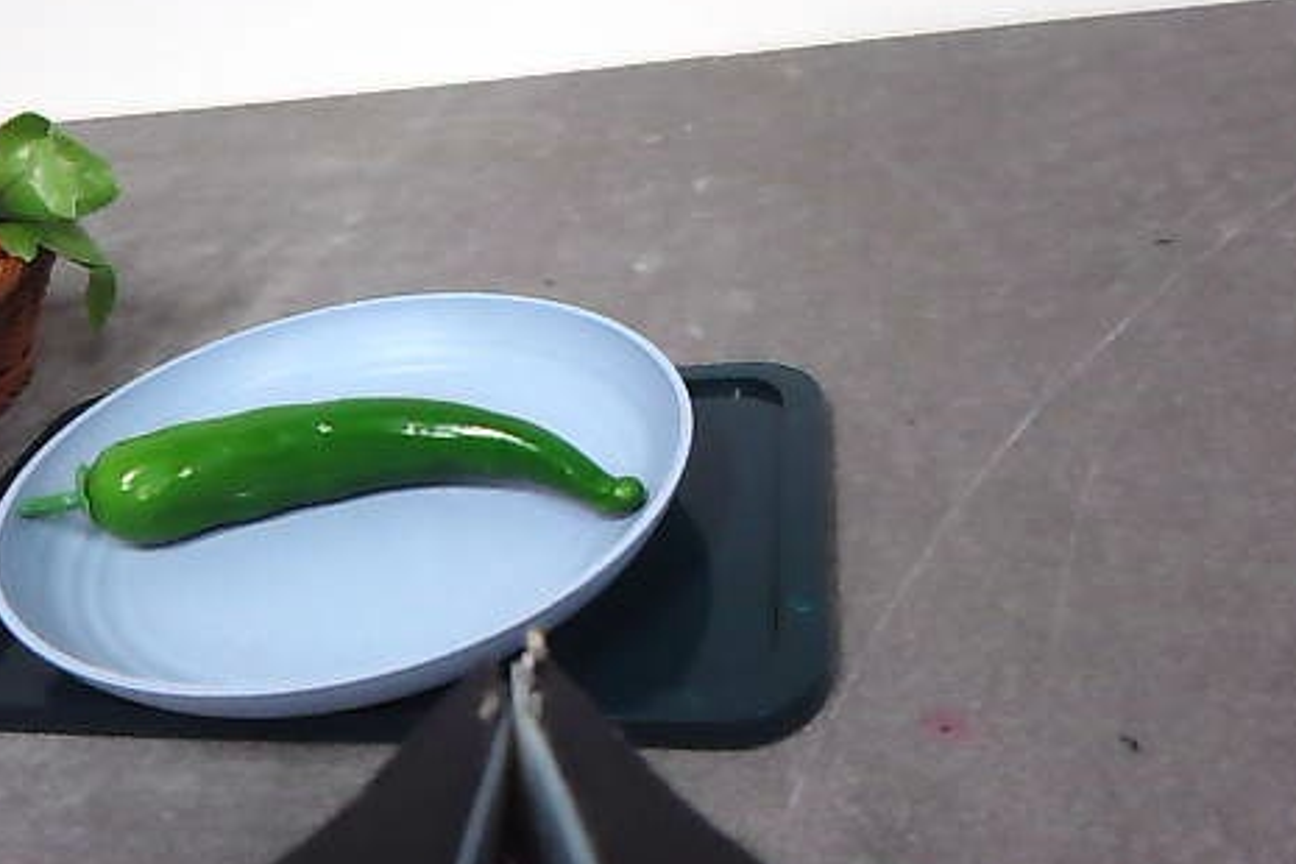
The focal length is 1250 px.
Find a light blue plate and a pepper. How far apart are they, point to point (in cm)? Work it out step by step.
Light blue plate: at (358, 603), depth ≈ 33.8 cm
Pepper: at (176, 480), depth ≈ 35.9 cm
Offset in the image plane ≈ 6.3 cm
Depth offset = 35.9 − 33.8 = 2.1 cm
Straight-line distance = √(offset in the image plane² + depth offset²) = √(6.3² + 2.1²) = 6.6 cm
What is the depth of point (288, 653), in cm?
32.5
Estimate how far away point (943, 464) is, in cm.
36.0
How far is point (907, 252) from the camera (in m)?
0.476
